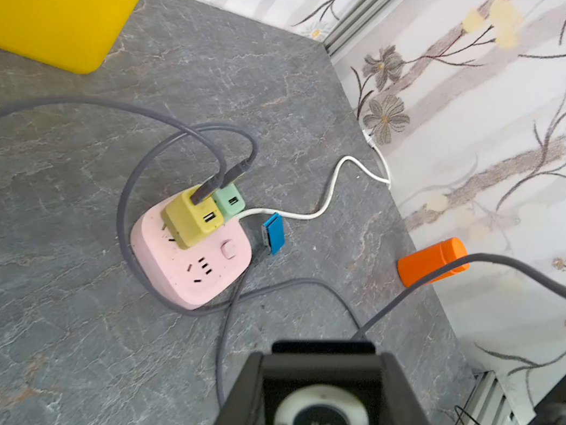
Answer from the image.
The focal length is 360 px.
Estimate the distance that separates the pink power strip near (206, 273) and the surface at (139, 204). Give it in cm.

~9.1 cm

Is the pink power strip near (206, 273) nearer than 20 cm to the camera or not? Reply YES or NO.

NO

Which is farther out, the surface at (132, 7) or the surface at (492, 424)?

The surface at (492, 424)

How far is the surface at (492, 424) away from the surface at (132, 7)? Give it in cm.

~78.5 cm

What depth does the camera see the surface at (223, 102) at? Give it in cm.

~49.9 cm

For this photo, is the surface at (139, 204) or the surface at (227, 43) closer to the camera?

The surface at (139, 204)

